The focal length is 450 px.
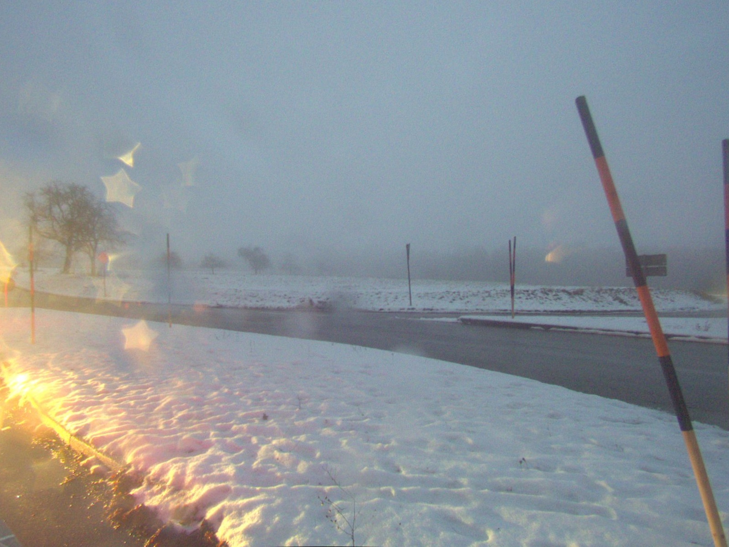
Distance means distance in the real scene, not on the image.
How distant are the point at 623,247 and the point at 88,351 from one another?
7930mm

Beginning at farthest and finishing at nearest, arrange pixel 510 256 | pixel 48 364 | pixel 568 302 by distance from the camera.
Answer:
pixel 568 302, pixel 510 256, pixel 48 364

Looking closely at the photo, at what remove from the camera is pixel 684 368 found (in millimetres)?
7211

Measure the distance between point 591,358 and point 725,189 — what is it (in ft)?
17.1

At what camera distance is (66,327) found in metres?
10.6

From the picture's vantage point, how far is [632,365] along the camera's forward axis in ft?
24.9

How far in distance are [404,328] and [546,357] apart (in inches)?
176

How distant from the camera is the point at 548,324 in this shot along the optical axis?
12245 millimetres

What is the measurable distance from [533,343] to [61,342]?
955cm

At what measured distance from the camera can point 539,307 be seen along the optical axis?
79.1ft

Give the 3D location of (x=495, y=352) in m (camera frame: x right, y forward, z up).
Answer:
(2.40, 8.66, -1.41)

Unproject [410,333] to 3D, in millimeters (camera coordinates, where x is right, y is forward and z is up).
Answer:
(1096, 11133, -1414)

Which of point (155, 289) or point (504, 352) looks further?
point (155, 289)

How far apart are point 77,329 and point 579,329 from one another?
12.2m

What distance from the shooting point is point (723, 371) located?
23.2ft

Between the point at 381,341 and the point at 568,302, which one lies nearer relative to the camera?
the point at 381,341

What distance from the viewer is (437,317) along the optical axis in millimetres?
16243

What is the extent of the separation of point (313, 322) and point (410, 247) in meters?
8.89

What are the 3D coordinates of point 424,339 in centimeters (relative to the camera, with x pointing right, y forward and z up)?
(131, 1012, -142)

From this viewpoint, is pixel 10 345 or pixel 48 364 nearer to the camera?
pixel 48 364

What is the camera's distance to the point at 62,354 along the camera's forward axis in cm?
718

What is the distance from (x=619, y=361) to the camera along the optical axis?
8.17 m

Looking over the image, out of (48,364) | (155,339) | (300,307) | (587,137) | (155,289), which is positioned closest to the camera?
(587,137)
